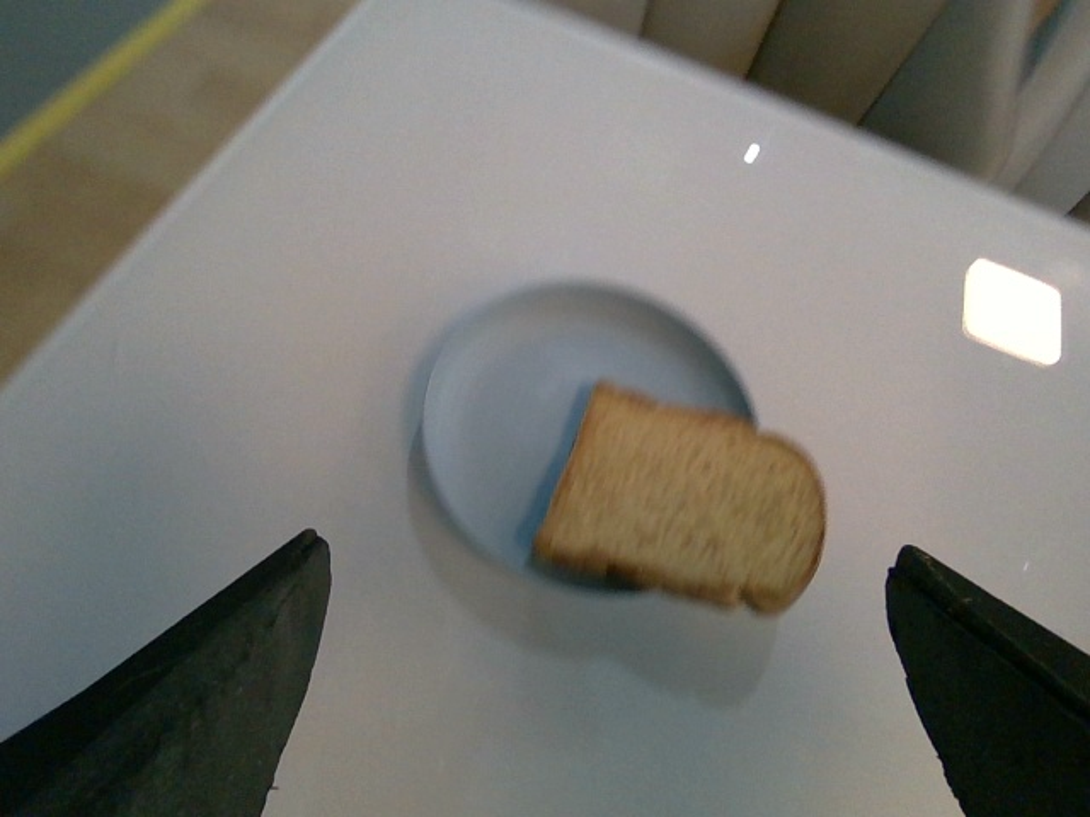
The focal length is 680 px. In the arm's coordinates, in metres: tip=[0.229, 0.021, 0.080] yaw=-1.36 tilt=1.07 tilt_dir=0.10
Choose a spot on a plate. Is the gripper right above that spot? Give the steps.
Plate: pixel (510, 383)
Spot straight below the gripper: (446, 737)
Offset right in the picture ≈ 0.022 m
Offset up in the picture ≈ 0.197 m
Picture right, in the arm's axes = (cos(yaw), sin(yaw)) = (cos(-1.36), sin(-1.36)) = (0.209, -0.978)
Picture up, in the arm's axes = (-sin(yaw), cos(yaw)) = (0.978, 0.209)
Move = offset right × picture right + offset up × picture up = 0.022 × (0.209, -0.978) + 0.197 × (0.978, 0.209) = (0.197, 0.020) m
New position = tip + move = (0.229, 0.021) + (0.197, 0.020) = (0.426, 0.041) m
Distance to move = √(0.197² + 0.020²) = 0.198 m
Lined up (within 0.02 m)? 0.198 ≥ 0.02, so no
